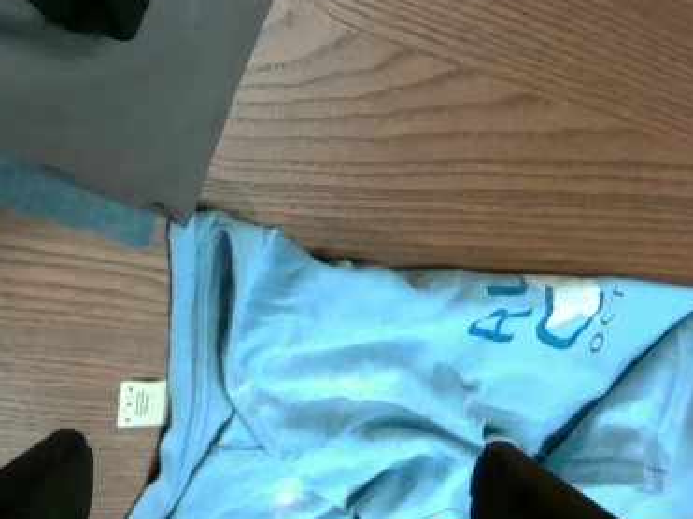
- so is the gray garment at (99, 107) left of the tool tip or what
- yes
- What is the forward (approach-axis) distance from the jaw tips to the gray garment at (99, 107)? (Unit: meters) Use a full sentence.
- Only counting the approach direction, the gray garment at (99, 107) is forward of the fingertip plane by 0.120 m.
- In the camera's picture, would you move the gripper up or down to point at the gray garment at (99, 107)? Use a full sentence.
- To aim directly at the gray garment at (99, 107), the end effector must shift, in its own camera frame, up.
